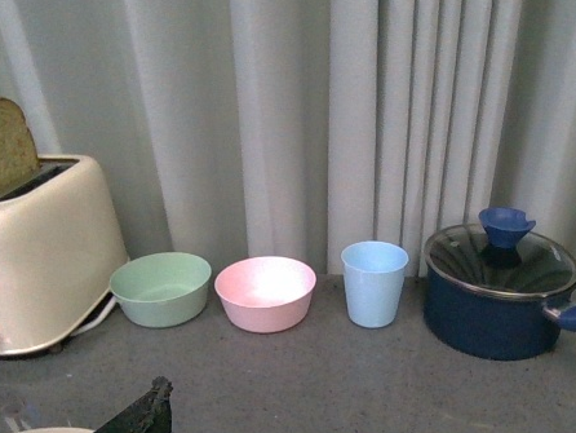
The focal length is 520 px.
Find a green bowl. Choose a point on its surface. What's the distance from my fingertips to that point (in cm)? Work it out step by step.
Where the fingertips would meet: at (377, 403), depth ~ 10.0 cm
Green bowl: at (160, 288), depth ~ 65.3 cm
Forward = object depth - fingertip depth = 65.3 - 10.0 = 55.3 cm
Right of the fingertips ~ -23.2 cm
Down from the fingertips ~ -2.1 cm
Straight-line distance = sqrt(forward**2 + right**2 + down**2) = sqrt(55.3**2 + (-23.2)**2 + (-2.1)**2) = 60.0 cm
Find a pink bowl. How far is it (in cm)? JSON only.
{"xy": [264, 291], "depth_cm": 64.3}
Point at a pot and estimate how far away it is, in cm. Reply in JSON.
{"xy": [501, 281], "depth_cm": 52.1}
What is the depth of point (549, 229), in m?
0.659
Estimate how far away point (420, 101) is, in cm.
57.3
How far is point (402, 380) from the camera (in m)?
0.519
